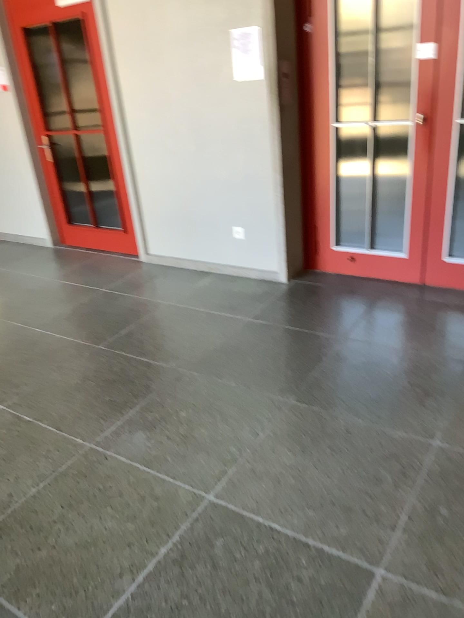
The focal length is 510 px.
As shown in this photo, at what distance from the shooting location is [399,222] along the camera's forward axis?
3488 mm

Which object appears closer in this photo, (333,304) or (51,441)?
(51,441)

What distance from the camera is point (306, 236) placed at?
3.91 m

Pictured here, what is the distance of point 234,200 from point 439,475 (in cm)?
250

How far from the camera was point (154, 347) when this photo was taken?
314 cm

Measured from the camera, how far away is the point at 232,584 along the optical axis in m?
1.65

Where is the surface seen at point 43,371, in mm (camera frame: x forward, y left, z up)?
(2996, 1093, -406)

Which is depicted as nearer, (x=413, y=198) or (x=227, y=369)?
(x=227, y=369)

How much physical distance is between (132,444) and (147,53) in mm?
2868

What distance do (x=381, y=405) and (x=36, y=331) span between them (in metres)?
2.33

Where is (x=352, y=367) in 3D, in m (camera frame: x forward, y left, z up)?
(2.74, -0.65, -0.35)

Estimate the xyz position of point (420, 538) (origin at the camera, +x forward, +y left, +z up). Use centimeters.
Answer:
(174, -64, -80)

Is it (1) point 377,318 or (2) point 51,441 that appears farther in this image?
(1) point 377,318

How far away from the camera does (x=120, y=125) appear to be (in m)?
4.18

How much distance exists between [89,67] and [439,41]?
2.74 meters

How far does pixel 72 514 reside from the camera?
6.50 feet

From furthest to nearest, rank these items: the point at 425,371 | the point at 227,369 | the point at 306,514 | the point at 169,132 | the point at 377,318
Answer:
the point at 169,132 → the point at 377,318 → the point at 227,369 → the point at 425,371 → the point at 306,514

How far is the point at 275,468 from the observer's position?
2105 mm

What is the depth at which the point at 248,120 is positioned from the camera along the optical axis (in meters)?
3.54

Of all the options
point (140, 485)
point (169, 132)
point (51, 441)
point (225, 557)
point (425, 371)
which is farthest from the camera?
point (169, 132)

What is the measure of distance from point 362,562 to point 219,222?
9.27 ft

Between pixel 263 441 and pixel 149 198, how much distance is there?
2.67m

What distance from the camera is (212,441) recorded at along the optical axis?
7.55 ft
